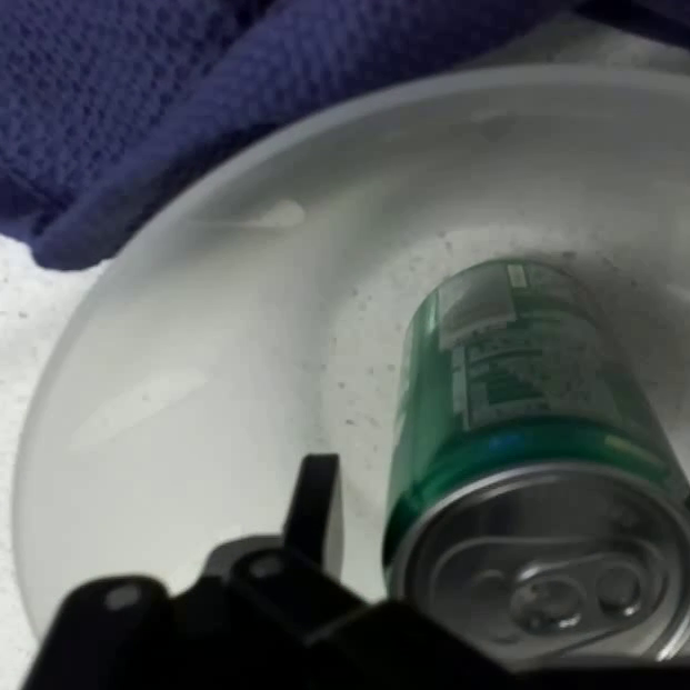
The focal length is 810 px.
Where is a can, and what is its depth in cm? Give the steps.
Pixel: (539, 443)
Edge pixels: (391, 466), (673, 453)
Span in pixels = sqrt((673 - 391)^2 + (466 - 453)^2) = 282 px
Real span: about 5.0 cm
Depth = focal length * real span / span in pixels = 810 * 5.0 / 282 = 14.4 cm
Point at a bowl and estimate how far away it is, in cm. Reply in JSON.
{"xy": [177, 390], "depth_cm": 20.4}
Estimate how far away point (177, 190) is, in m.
0.148
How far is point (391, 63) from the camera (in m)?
0.129
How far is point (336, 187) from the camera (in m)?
0.189
